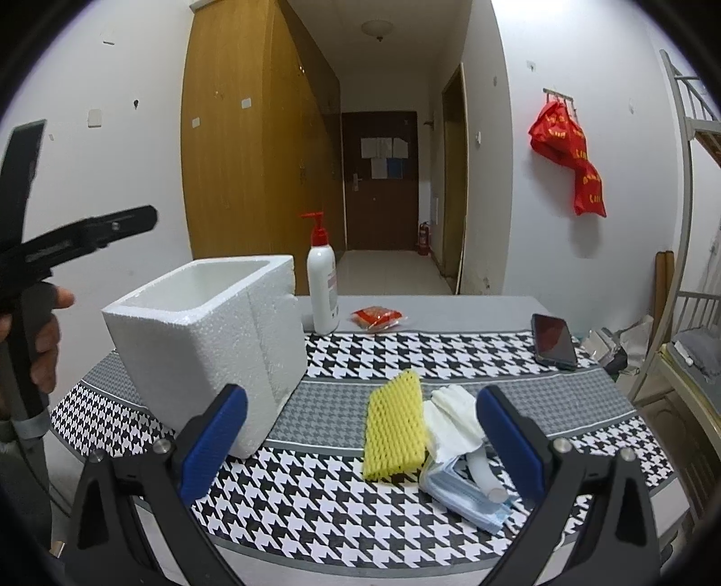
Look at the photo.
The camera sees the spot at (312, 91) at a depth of one hundred ninety-one centimetres.
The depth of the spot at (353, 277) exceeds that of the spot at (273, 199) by one hundred fifty-two centimetres.
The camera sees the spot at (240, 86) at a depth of one hundred seven centimetres.
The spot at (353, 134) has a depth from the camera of three hundred thirty-two centimetres.
